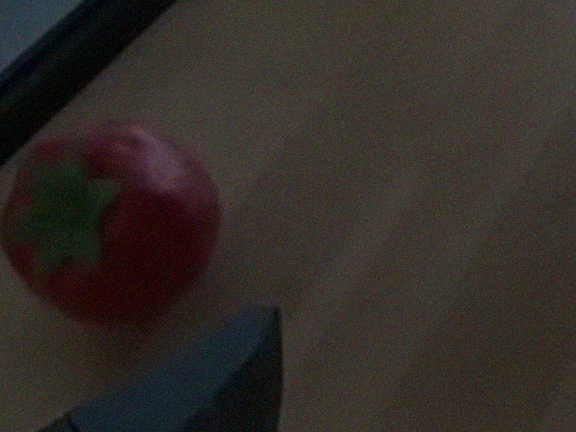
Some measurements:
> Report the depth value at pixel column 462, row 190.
35.1 cm
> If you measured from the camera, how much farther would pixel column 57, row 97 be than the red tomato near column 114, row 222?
10.4 cm
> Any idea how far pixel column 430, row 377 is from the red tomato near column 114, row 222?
11.5 cm
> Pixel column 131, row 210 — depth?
30.2 cm
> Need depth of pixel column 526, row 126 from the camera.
36.7 cm
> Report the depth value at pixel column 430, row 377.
30.4 cm
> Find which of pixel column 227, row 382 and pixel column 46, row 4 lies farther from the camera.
Pixel column 46, row 4
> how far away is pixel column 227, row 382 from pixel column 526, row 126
30.0 cm
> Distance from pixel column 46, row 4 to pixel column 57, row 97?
152.1 cm
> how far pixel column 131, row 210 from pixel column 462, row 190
12.7 cm
